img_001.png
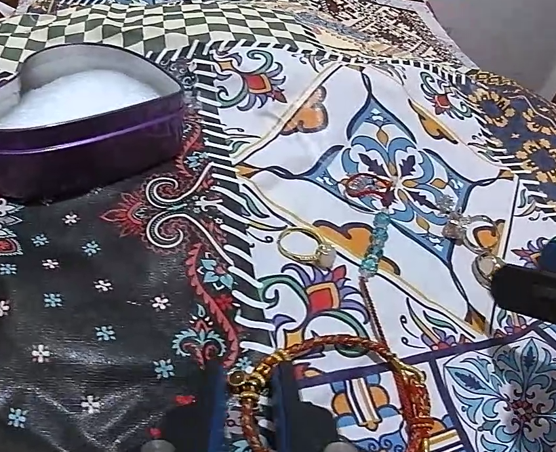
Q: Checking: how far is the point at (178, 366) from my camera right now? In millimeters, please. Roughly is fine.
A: approximately 118 millimeters
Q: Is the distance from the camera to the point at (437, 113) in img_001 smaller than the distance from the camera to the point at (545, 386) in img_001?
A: nope
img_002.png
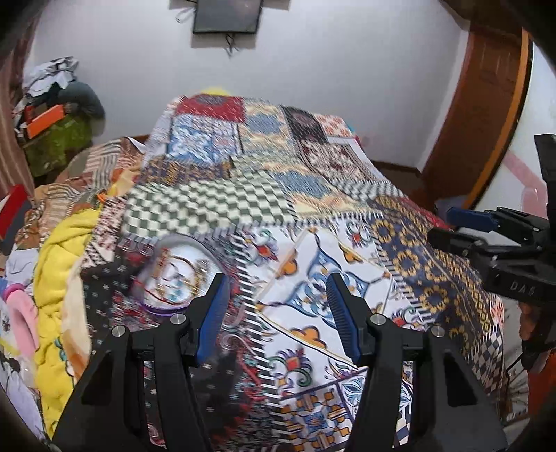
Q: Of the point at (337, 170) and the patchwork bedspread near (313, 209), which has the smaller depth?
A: the patchwork bedspread near (313, 209)
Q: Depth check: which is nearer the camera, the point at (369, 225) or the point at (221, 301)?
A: the point at (221, 301)
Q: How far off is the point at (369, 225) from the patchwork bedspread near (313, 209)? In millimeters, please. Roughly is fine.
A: approximately 98 millimeters
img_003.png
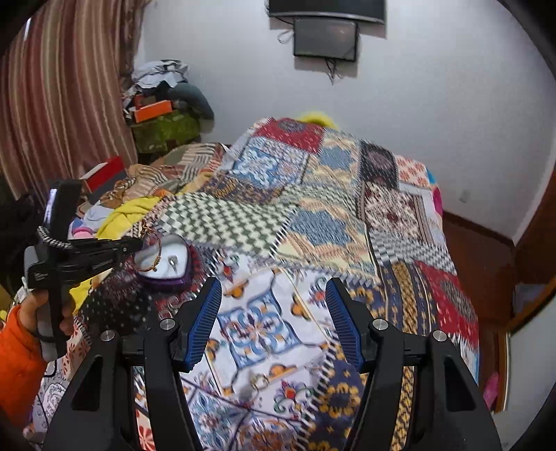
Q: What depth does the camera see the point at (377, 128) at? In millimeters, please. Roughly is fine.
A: approximately 1206 millimeters
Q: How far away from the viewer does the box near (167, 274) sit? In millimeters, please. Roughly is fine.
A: approximately 287 millimeters
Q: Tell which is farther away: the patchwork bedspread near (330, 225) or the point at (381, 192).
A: the point at (381, 192)
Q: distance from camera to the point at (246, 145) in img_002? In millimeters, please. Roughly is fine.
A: approximately 587 millimeters
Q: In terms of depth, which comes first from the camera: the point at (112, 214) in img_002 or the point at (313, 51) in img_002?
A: the point at (112, 214) in img_002
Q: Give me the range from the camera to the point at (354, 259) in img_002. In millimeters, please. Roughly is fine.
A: approximately 278 millimeters
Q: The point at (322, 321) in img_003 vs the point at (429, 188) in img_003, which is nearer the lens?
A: the point at (322, 321) in img_003
